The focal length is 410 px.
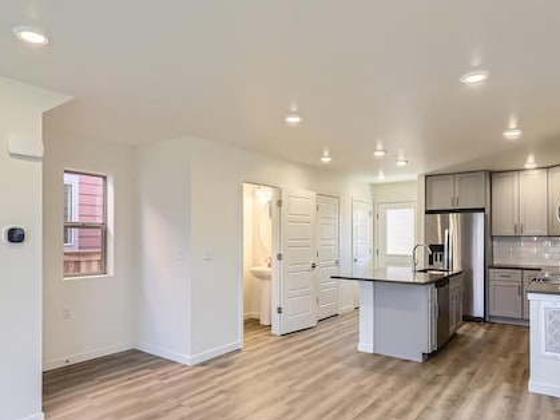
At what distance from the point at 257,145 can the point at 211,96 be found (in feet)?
5.39

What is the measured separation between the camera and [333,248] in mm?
6655

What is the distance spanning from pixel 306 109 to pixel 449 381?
2.80 metres

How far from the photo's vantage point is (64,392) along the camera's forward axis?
342 centimetres

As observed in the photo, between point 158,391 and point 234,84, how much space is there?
2625 millimetres

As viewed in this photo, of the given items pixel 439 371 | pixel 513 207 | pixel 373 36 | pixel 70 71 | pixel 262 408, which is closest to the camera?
pixel 373 36

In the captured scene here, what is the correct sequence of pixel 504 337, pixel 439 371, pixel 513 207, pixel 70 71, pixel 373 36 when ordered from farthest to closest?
pixel 513 207 → pixel 504 337 → pixel 439 371 → pixel 70 71 → pixel 373 36

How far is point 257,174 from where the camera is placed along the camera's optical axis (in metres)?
5.19

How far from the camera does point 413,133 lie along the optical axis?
4270 mm

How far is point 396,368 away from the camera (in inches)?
164

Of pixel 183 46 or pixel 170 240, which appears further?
pixel 170 240

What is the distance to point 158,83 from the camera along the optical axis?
2.89m

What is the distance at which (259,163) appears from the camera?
5.24 m

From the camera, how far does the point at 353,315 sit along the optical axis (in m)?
6.84

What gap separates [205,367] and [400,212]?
209 inches

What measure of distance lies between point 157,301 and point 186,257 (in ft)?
2.40

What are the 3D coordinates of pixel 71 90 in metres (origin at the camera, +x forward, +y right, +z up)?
(3.00, -1.52, 0.87)

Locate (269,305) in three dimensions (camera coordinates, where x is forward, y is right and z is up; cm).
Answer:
(619, -17, -146)

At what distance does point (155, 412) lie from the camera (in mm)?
3056

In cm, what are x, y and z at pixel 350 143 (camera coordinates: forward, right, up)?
(471, 79, 74)

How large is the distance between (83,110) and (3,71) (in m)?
0.81

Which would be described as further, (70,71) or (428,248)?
(428,248)
